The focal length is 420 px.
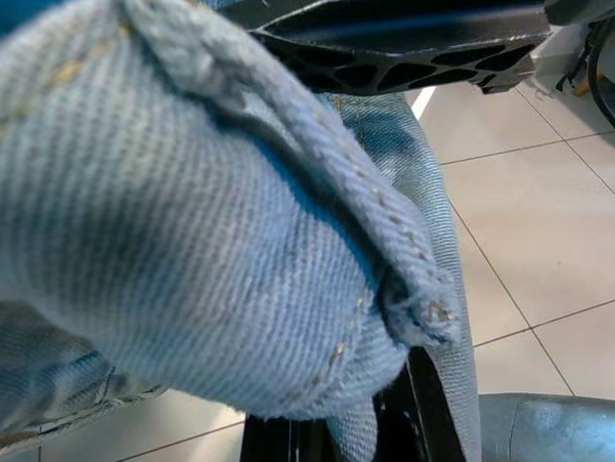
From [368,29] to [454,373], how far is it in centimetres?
8.2

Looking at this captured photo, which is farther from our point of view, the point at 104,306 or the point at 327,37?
the point at 327,37

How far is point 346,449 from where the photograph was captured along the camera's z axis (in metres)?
0.06

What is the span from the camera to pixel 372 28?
7.8cm

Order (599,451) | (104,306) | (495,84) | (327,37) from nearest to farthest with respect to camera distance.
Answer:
(104,306), (327,37), (495,84), (599,451)

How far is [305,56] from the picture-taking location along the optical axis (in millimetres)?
78

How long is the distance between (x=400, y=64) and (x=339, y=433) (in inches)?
2.72

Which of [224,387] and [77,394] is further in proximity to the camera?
[77,394]

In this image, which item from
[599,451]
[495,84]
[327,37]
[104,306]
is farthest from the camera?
[599,451]

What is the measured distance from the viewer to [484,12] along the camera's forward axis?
83mm

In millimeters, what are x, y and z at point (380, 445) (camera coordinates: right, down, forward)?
(12, 35, 68)

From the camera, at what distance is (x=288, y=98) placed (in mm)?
50

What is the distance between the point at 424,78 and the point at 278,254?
0.202 ft

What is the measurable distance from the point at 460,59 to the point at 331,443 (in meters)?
0.08

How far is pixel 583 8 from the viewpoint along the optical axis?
0.353 feet

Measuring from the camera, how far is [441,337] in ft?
0.19

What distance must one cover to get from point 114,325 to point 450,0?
0.274 feet

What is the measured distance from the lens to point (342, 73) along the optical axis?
83 mm

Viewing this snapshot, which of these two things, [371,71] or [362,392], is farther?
[371,71]

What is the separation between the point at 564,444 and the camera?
32.3 cm

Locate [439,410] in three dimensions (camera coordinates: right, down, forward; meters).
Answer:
(0.021, 0.029, 0.067)

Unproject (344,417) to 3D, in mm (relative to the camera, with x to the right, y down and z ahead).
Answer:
(6, 28, 63)
